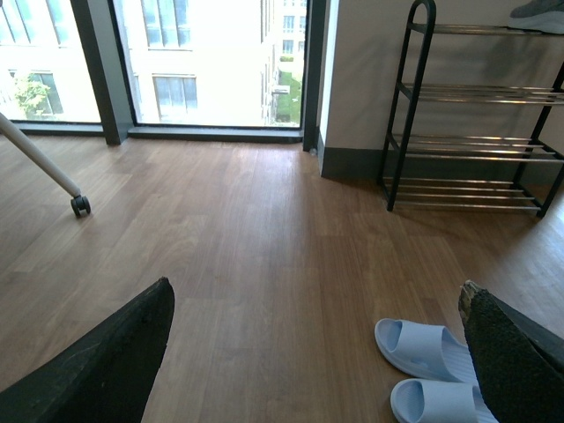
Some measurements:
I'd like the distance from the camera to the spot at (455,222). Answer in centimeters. About 101.5 centimeters from the camera.
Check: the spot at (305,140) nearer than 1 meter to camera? no
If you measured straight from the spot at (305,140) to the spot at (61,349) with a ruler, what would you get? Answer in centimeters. Somewhere around 112.7 centimeters.
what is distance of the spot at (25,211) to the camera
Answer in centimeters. The depth is 107.1 centimeters.
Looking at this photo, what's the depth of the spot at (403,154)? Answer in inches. Close to 40.1 inches.
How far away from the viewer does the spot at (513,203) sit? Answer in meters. The camera is 1.105 meters from the spot at (513,203).
